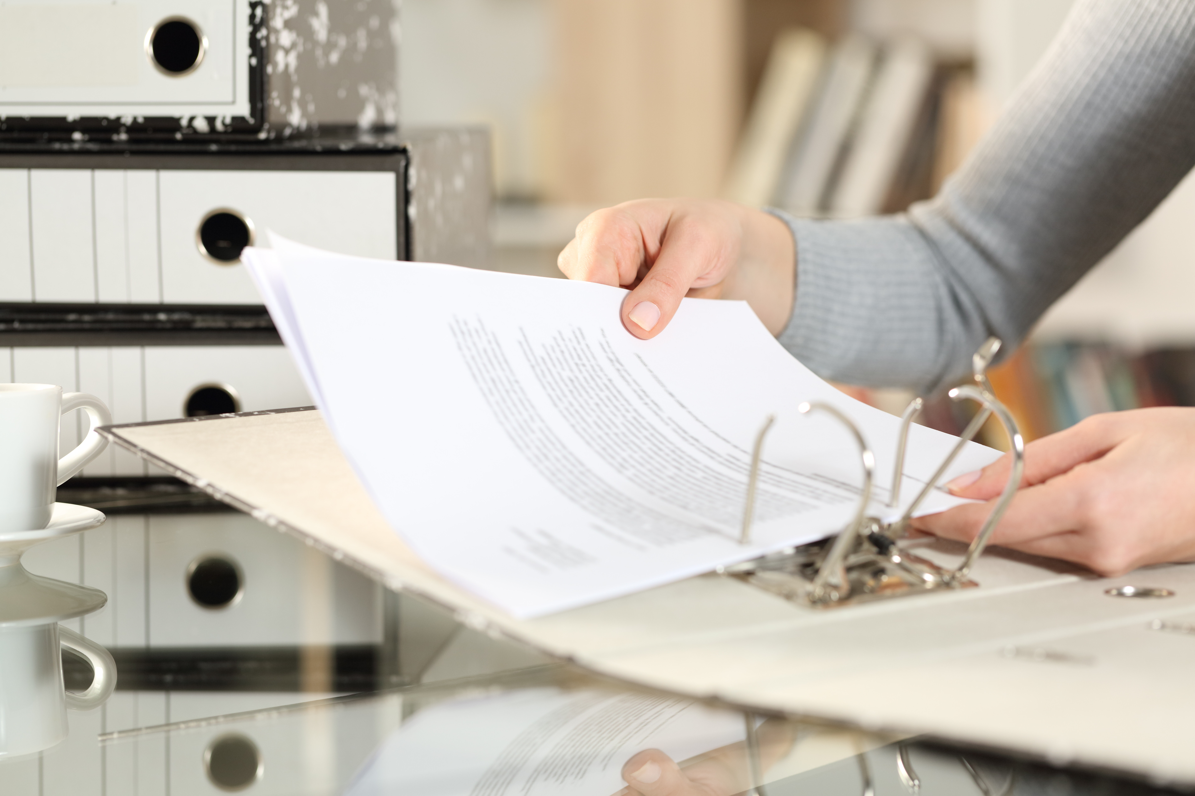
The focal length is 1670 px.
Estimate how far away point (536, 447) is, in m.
0.59
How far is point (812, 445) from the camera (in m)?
0.64
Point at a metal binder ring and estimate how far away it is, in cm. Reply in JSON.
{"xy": [852, 529], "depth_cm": 53.1}
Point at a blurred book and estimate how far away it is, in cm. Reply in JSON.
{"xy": [826, 127], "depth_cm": 196.6}
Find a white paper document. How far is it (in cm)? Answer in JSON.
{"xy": [572, 427], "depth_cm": 60.8}
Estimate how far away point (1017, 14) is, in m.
1.67
